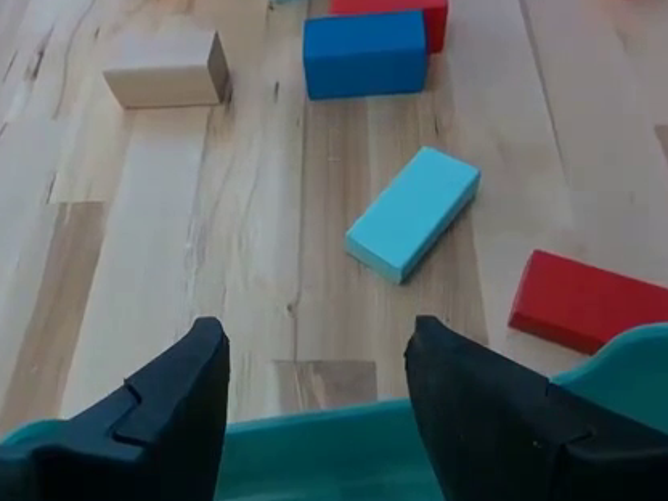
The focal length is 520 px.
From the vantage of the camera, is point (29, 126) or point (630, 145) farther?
point (29, 126)

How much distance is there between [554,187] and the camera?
247 mm

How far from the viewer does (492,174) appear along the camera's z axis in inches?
9.93

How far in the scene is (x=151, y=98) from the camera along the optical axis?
11.06 inches

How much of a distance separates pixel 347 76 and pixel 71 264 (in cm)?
16.8

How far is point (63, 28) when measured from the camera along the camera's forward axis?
0.334 metres

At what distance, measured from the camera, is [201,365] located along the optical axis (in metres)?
0.079

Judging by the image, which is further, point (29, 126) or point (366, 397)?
point (29, 126)

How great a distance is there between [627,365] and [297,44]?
24.5 centimetres

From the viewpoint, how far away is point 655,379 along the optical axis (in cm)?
14.0

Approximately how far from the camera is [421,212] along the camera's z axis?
0.226 metres

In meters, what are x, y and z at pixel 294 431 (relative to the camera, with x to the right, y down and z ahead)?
(-0.012, 0.053, 0.150)

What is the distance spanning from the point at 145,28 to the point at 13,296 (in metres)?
0.195

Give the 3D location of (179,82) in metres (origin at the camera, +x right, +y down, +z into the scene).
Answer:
(-0.083, -0.090, 0.271)

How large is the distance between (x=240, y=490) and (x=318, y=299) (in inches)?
3.23

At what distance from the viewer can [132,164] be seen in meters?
0.269

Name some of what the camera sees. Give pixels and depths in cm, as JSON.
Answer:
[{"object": "plain wooden block", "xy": [166, 69], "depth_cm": 26.5}]

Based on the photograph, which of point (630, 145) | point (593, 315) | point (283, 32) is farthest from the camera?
point (283, 32)
